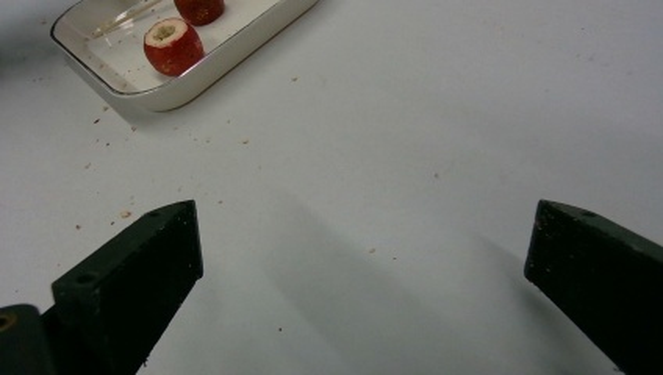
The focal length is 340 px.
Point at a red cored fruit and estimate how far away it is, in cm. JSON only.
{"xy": [171, 42], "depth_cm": 17.7}
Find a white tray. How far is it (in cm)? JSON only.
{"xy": [107, 58], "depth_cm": 22.0}
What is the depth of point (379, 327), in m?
0.104
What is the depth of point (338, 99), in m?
0.161
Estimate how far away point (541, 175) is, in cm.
12.1
